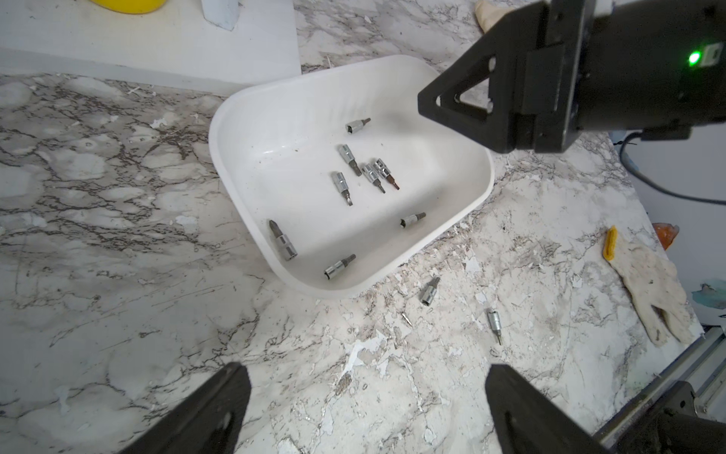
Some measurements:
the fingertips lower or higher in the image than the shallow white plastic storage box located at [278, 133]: lower
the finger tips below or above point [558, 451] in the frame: above
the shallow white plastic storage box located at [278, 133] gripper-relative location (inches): 3.3 left, then 2.2 up, then 7.6 forward
